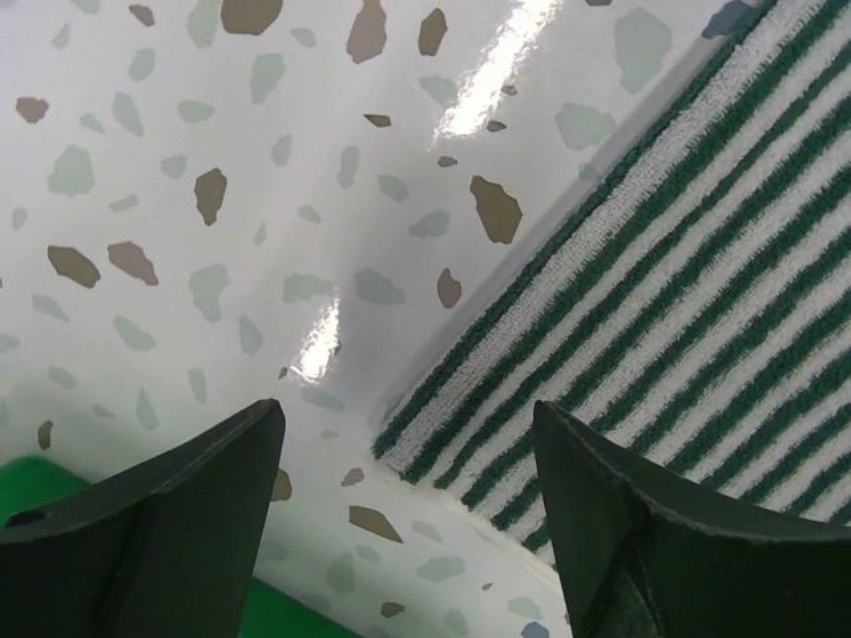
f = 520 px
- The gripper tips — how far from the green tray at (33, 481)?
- That's about 164 millimeters.
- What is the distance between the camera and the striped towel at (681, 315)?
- That's 186 millimeters.
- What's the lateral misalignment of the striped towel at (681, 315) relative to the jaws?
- That's 98 millimeters right.
